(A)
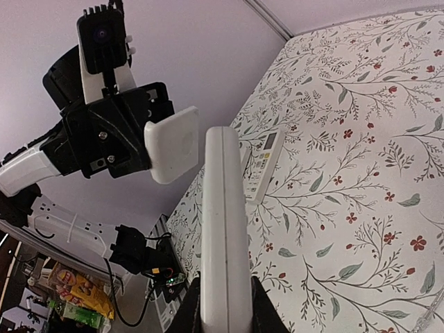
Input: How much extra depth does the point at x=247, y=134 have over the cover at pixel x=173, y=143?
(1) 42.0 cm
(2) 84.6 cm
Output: (1)
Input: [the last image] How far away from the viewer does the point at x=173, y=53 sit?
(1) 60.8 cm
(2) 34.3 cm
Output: (1)
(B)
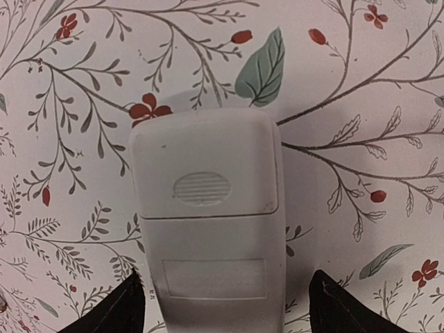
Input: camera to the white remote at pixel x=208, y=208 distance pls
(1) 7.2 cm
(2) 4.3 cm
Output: (1)
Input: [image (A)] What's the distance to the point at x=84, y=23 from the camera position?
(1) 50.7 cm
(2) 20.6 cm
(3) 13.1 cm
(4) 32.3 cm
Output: (3)
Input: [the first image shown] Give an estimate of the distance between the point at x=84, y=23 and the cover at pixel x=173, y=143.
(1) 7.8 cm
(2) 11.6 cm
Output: (2)
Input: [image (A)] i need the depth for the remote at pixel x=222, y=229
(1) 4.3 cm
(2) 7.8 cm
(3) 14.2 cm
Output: (2)
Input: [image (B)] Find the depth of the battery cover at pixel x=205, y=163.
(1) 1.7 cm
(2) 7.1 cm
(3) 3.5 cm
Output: (2)
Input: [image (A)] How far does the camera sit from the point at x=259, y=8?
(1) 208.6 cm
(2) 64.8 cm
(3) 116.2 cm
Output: (2)
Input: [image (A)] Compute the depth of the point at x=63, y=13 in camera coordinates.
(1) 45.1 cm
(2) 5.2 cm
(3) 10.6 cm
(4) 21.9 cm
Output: (1)
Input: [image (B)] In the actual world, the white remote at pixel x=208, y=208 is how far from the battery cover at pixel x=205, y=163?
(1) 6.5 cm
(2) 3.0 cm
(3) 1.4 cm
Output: (3)
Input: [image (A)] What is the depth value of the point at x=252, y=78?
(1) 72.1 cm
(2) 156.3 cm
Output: (1)
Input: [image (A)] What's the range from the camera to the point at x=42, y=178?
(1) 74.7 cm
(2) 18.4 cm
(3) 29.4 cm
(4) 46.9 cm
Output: (3)
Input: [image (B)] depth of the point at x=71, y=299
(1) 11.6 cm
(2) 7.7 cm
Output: (1)
